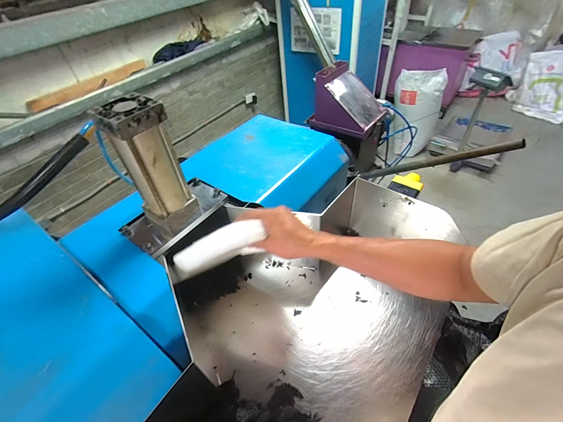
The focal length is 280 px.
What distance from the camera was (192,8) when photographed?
6.398 feet

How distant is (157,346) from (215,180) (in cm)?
40.1

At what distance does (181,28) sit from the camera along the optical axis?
197.7 centimetres

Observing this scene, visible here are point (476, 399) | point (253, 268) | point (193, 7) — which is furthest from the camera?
point (193, 7)

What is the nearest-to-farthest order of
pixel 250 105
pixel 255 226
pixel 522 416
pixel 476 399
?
pixel 522 416 → pixel 476 399 → pixel 255 226 → pixel 250 105

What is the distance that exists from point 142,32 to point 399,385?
88.36 inches

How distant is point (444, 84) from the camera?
2291mm

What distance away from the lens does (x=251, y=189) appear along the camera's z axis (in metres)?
0.709

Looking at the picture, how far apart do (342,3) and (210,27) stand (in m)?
1.003

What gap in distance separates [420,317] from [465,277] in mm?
313

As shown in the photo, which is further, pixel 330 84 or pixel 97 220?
pixel 330 84

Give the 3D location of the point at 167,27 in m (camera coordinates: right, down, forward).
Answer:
(-0.766, -1.230, 1.881)

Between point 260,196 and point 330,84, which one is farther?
point 330,84

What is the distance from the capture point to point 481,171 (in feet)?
7.861

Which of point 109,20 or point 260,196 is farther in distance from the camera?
point 109,20

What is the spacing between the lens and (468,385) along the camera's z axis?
13.78 inches

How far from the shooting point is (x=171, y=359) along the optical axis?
0.493 meters

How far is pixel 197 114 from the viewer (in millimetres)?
2328

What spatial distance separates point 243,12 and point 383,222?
7.610 ft

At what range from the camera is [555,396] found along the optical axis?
220 mm

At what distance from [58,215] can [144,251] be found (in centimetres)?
153.3

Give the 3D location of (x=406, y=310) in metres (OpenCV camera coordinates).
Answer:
(0.316, 0.251, 0.709)

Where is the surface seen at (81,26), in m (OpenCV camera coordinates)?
(-1.006, -0.927, 1.414)
